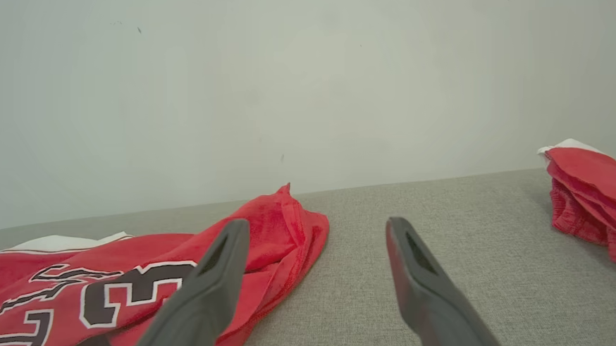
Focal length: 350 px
### Please tell me the depth of the spot at pixel (156, 213) as seen from the camera.
a: 28.8cm
b: 50.6cm
b

### Could you estimate how far the spot at pixel (201, 56) is from the camera?
a: 43.1cm
b: 60.5cm
c: 85.0cm
d: 119.5cm
b

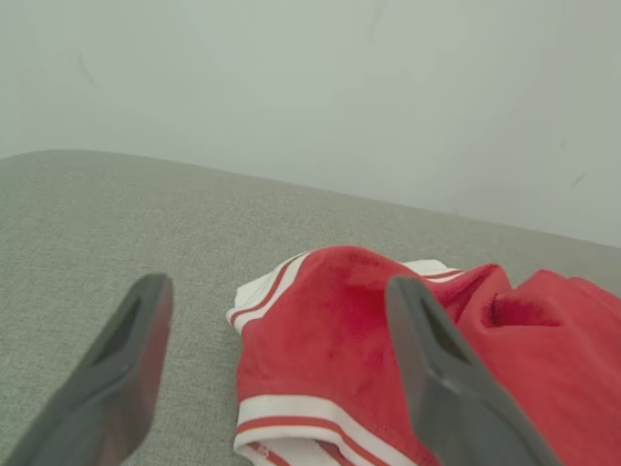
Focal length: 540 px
### Please tell me the depth of the spot at pixel (442, 69) as seen from the camera.
a: 59.8cm
b: 182.5cm
c: 318.7cm
d: 104.5cm
a

### Could you estimate how far the spot at pixel (320, 318) is from the camera?
a: 39.2cm
b: 23.0cm
c: 66.7cm
b

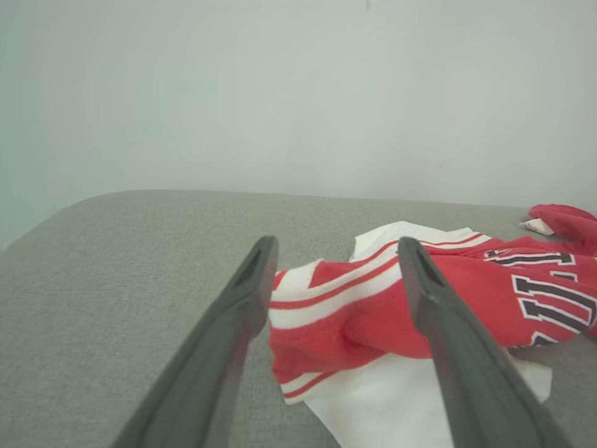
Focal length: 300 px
### Please tell me the depth of the spot at pixel (533, 58) as seen from the camera.
a: 47.4cm
b: 93.6cm
a

### Could you estimate how far the spot at pixel (9, 294) is from the camera?
a: 64.0cm
b: 40.8cm
c: 26.1cm
c

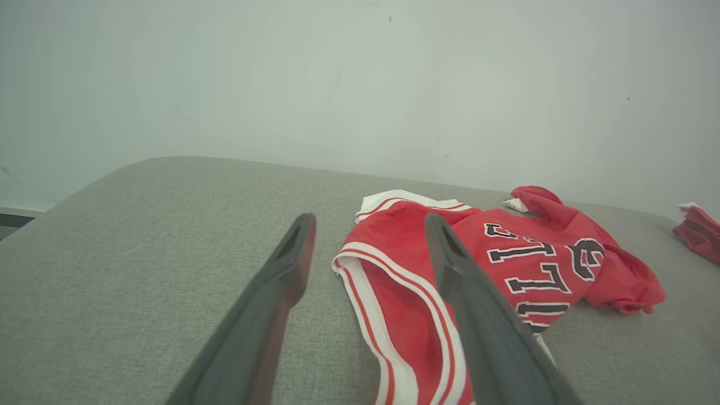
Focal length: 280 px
### Please tell me the depth of the spot at pixel (266, 384) as seen from the camera.
a: 3.9cm
b: 6.3cm
b

### Could you estimate how far the spot at pixel (622, 300) is from the camera?
a: 12.6cm
b: 23.4cm
b

